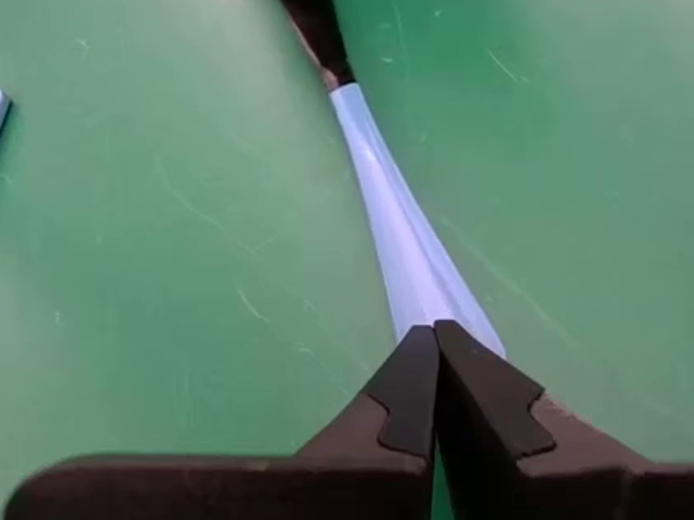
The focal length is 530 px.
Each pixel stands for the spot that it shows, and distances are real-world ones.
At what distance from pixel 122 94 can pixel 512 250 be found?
0.114 meters

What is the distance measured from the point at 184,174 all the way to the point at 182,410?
2.25 inches

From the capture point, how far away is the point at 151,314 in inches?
4.46

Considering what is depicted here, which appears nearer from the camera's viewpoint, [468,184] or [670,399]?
[670,399]

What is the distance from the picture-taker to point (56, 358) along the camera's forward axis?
0.113m

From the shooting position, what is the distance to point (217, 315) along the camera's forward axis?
110 millimetres

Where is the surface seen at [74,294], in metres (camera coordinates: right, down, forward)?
(-0.059, 0.007, 0.120)

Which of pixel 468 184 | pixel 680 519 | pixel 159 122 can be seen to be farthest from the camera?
pixel 159 122

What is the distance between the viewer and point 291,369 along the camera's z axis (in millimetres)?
101

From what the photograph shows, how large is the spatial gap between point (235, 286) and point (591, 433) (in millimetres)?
74

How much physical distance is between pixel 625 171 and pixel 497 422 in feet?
0.223

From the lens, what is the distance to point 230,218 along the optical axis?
121mm

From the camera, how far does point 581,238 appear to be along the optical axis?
0.101 metres

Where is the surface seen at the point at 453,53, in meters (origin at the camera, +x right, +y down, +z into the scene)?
(0.027, -0.052, 0.132)

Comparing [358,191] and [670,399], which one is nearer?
[670,399]

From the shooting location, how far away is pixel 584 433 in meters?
0.061

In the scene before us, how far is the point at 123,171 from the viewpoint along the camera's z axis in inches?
5.33

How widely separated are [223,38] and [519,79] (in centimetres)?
8.4

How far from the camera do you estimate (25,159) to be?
14.5cm

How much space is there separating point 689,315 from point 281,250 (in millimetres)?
79

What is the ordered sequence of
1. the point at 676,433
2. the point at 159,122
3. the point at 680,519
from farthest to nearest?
the point at 159,122 > the point at 676,433 > the point at 680,519

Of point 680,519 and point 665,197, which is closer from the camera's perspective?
point 680,519

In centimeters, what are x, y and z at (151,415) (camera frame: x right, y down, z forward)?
(-3.6, 2.9, 10.3)
